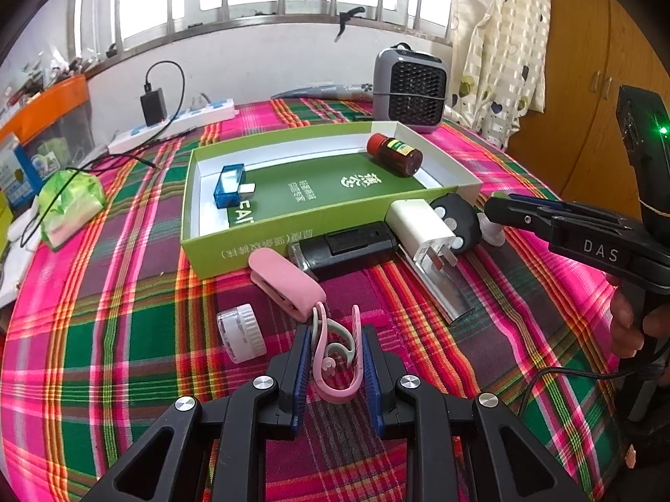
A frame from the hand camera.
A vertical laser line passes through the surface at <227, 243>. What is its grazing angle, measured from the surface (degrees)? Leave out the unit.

4

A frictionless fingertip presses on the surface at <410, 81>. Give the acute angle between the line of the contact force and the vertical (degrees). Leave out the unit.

84

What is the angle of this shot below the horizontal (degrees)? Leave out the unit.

46

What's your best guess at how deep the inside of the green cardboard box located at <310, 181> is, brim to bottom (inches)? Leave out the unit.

1.3

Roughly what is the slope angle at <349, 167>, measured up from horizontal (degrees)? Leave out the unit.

0

